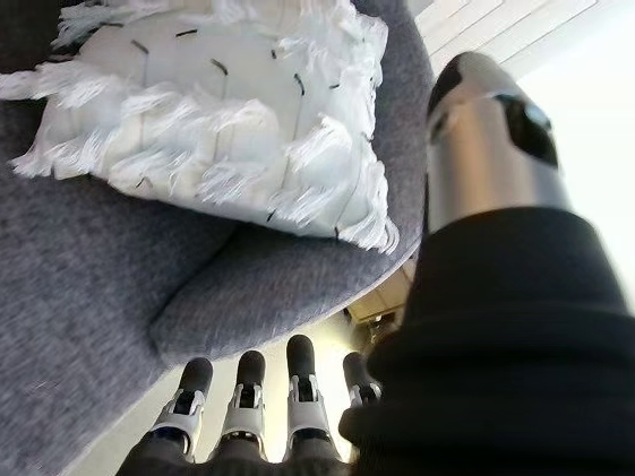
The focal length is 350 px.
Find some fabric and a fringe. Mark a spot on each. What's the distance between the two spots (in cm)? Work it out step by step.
Fabric: at (230, 110), depth ~ 34.3 cm
Fringe: at (331, 135), depth ~ 35.3 cm
Difference in the image plane ~ 10.3 cm
Depth difference = 35.3 - 34.3 = 1.0 cm
Distance = sqrt(difference in the image plane**2 + depth difference**2) = sqrt(10.3**2 + 1.0**2) = 10.3 cm
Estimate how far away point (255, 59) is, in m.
0.359
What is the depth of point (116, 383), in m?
0.345
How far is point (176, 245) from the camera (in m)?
0.466
